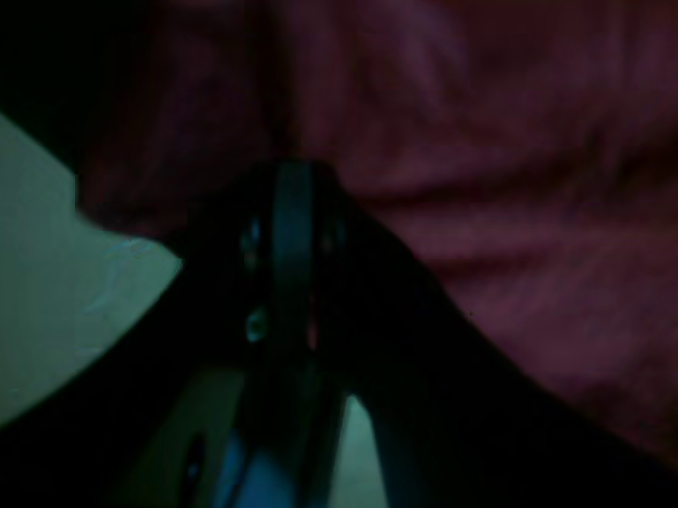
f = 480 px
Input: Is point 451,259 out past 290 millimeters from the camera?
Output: Nope.
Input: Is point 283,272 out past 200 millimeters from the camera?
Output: Nope.
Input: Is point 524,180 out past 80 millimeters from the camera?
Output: Yep.
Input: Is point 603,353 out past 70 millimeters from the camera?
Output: Yep.
